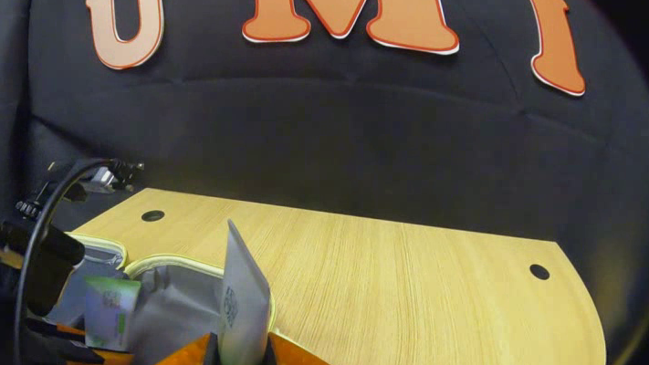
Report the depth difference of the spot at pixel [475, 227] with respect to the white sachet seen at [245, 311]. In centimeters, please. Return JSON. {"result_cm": 48.5}
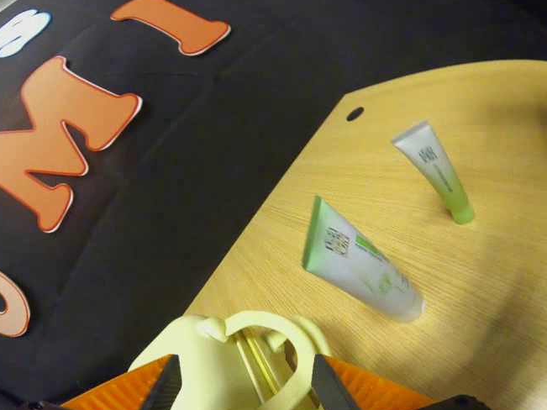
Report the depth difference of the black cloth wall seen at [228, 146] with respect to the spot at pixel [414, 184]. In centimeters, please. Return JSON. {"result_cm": 32.3}
